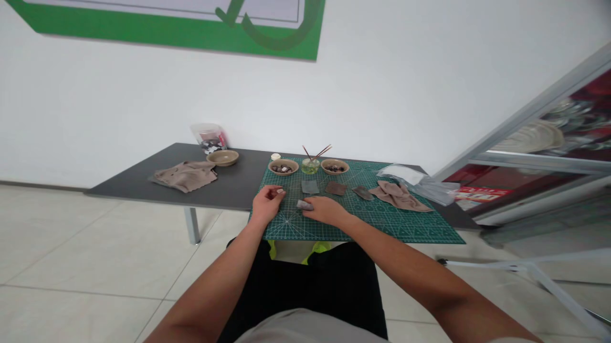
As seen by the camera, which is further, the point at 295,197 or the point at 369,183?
the point at 369,183

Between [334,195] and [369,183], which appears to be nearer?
[334,195]

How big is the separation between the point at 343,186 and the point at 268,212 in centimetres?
29.9

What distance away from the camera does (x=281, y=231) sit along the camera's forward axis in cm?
40.4

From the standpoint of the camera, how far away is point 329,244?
37.96 inches

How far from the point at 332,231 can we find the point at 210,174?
47.9 cm

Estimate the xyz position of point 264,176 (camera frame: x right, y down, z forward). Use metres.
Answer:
(-0.144, 0.024, 0.557)

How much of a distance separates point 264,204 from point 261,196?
0.096 feet

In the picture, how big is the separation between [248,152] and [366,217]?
570 millimetres

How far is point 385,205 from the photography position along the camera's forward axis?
49.3cm

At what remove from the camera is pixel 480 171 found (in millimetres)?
1429

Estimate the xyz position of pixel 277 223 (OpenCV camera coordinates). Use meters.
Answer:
(-0.071, 0.191, 0.417)

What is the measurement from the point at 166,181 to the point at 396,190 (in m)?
0.77

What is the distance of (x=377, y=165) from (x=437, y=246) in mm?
1087

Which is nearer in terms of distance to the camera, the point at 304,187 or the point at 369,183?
the point at 304,187

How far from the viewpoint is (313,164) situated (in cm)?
58.5

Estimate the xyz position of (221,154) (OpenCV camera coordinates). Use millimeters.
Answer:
(-327, -96, 595)

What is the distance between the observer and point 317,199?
1.261 ft

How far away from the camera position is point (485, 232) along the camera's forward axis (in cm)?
130.8

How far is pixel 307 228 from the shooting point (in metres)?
0.41

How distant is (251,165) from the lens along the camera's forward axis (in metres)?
0.65
